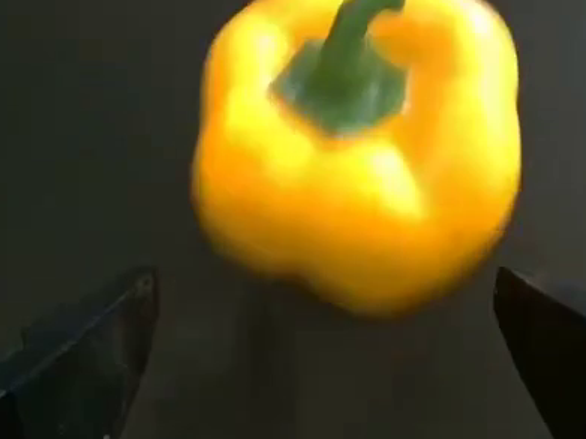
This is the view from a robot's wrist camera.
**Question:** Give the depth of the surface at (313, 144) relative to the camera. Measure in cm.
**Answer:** around 10.1 centimeters

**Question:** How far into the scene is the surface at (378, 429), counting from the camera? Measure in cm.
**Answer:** around 13.8 centimeters

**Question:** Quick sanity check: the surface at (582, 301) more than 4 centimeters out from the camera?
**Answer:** yes

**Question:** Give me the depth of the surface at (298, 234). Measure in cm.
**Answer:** around 9.8 centimeters

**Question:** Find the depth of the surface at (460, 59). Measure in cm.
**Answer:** around 10.2 centimeters

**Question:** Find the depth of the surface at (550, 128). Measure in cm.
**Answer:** around 16.1 centimeters

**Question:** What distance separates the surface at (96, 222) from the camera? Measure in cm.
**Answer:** around 16.5 centimeters

